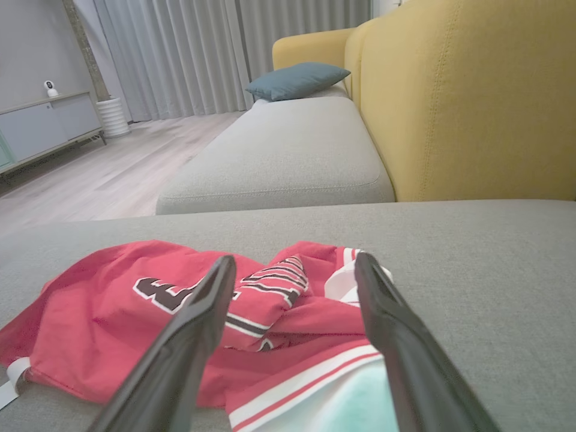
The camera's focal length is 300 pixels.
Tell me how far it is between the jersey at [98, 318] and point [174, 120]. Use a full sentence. The jersey at [98, 318] and point [174, 120] are 3.90 metres apart.
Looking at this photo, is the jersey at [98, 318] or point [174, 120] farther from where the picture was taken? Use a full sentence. Of the jersey at [98, 318] and point [174, 120], the one with the larger depth is point [174, 120].
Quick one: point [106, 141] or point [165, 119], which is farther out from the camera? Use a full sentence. Between point [165, 119] and point [106, 141], the more distant from the lens is point [165, 119].
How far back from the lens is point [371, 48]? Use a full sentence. Point [371, 48] sits 1.11 metres from the camera.
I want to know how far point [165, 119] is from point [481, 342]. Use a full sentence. Measured in 3D, the distance from point [165, 119] to point [481, 342] is 4.34 metres.
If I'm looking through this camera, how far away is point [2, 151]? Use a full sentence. The photo places point [2, 151] at a depth of 2.02 metres.
